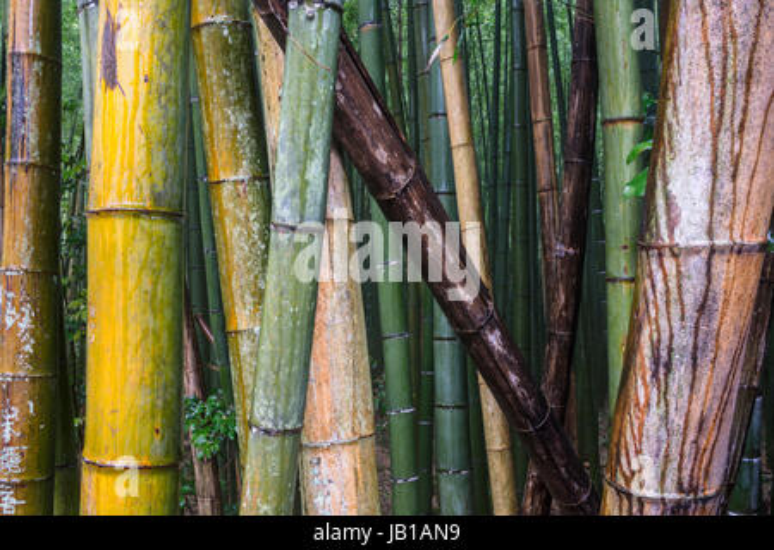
Depth of the cluster of leaves at pixel (640, 150) from the viewer in centimetres? Reply in plain English.
Answer:
The estimated depth of the cluster of leaves at pixel (640, 150) from the camera is 137 cm.
Depth of the dark brown bamboo stalk at pixel (196, 391) from the viewer in centimetres? Reply in plain English.
Answer:
The estimated depth of the dark brown bamboo stalk at pixel (196, 391) from the camera is 240 cm.
Depth of the surface at (470, 301) from the viewer in centimetres? Reply in plain English.
Answer:
The estimated depth of the surface at (470, 301) from the camera is 134 cm.
Depth of the surface at (699, 253) from the viewer in centimetres? Reply in plain English.
Answer:
The estimated depth of the surface at (699, 253) from the camera is 109 cm.
Depth of the surface at (245, 124) from the viewer in centimetres? Reply in plain English.
Answer:
The estimated depth of the surface at (245, 124) from the camera is 132 cm.
